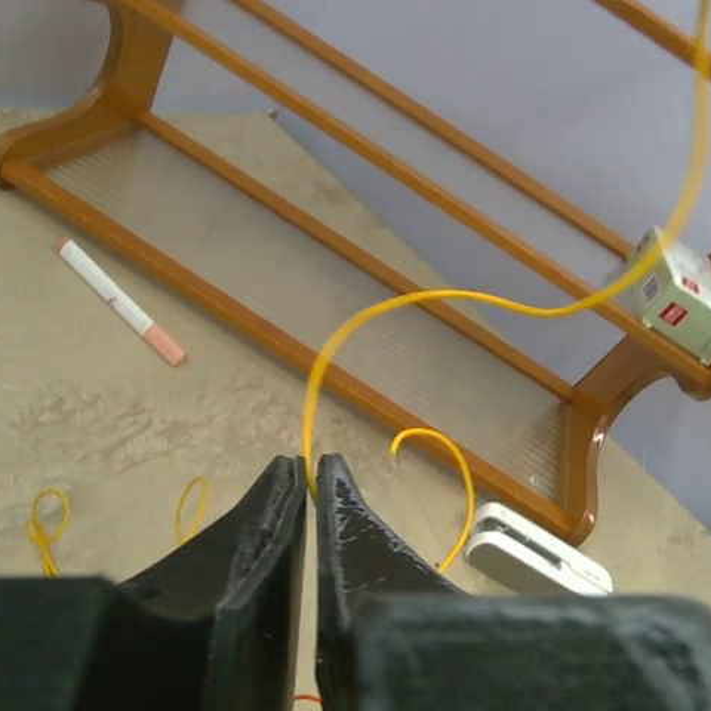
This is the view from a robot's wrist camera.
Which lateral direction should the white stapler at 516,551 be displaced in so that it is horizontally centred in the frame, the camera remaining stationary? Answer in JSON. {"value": "left"}
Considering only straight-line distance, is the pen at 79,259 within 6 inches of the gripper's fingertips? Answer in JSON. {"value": false}
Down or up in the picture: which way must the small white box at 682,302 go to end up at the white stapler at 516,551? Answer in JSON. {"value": "down"}
